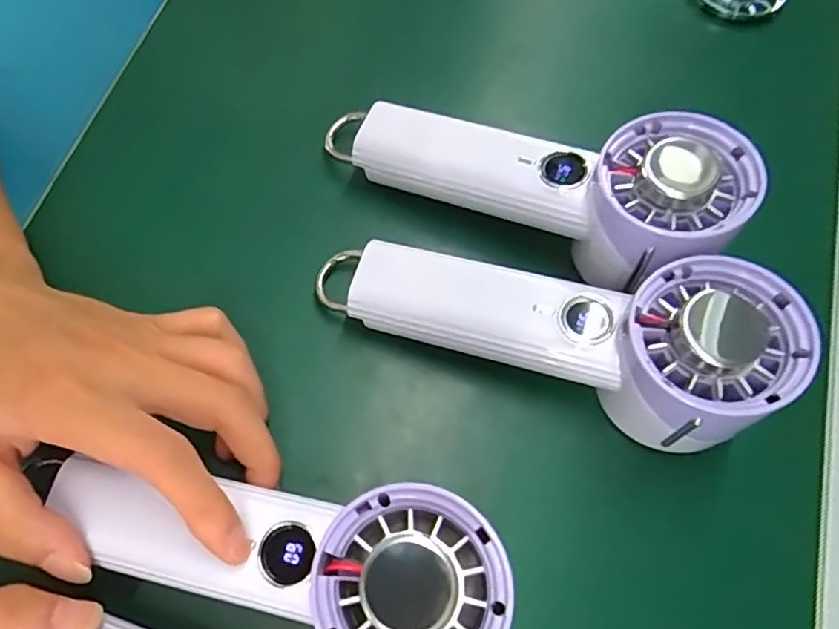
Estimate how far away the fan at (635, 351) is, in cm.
25.3
